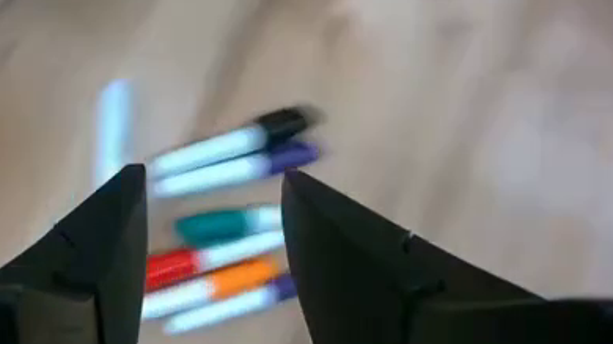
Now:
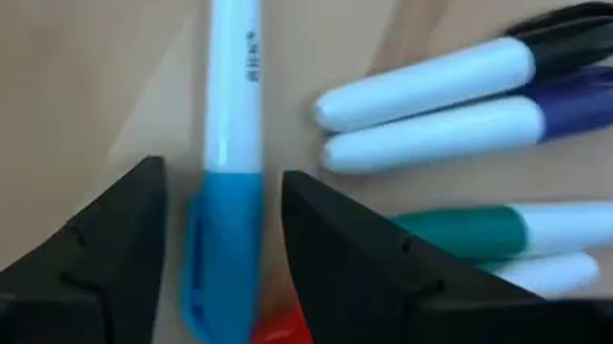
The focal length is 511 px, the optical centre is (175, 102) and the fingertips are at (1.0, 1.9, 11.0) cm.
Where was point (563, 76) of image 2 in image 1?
[280, 144]
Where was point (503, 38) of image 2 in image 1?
[251, 126]
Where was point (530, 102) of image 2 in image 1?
[264, 157]
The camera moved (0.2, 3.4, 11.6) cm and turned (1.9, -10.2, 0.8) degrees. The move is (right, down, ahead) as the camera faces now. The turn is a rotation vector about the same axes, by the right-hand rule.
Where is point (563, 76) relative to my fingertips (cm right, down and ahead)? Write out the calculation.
Same point in image 1: (280, 144)
Lens distortion: small
Without the rotation = (280, 144) rotated by (-1.9, 10.2, -0.8) degrees = (381, 162)
Shift in x = 381 − 563 = -182 px
Pixels from centre = 381 − 175 = 206 px
Depth = (focal length × move right − pixels from centre × move ahead) / shift = (511 × 0.2 − 206 × 11.6) / (-182) = (102.2 − 2389.6) / (-182) = -2287.4 / (-182) = 12.6 cm
Right of the camera = (x − centre x) × depth / focal length = (563 − 175) × 12.6 / 511 = 9.6 cm
Down from the camera = (y − centre y) × depth / focal length = (76 − 102) × 12.6 / 511 = -0.6 cm
From the fingertips = (right, down, depth) − fingertips = (9.6, -0.6, 12.6) − (1.0, 1.9, 11.0) = (8.6, -2.5, 1.6) cm
Between the fingers? no
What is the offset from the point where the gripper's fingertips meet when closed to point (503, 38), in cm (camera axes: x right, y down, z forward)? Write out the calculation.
Same point in image 1: (251, 126)
Lens distortion: small
Without the rotation = (251, 126) rotated by (-1.9, 10.2, -0.8) degrees = (348, 143)
Shift in x = 348 − 503 = -155 px
Pixels from centre = 348 − 175 = 173 px
Depth = (focal length × move right − pixels from centre × move ahead) / shift = (511 × 0.2 − 173 × 11.6) / (-155) = (102.2 − 2006.8) / (-155) = -1904.6 / (-155) = 12.3 cm
Right of the camera = (x − centre x) × depth / focal length = (503 − 175) × 12.3 / 511 = 7.9 cm
Down from the camera = (y − centre y) × depth / focal length = (38 − 102) × 12.3 / 511 = -1.5 cm
From the fingertips = (right, down, depth) − fingertips = (7.9, -1.5, 12.3) − (1.0, 1.9, 11.0) = (6.9, -3.4, 1.3) cm
Between the fingers? no
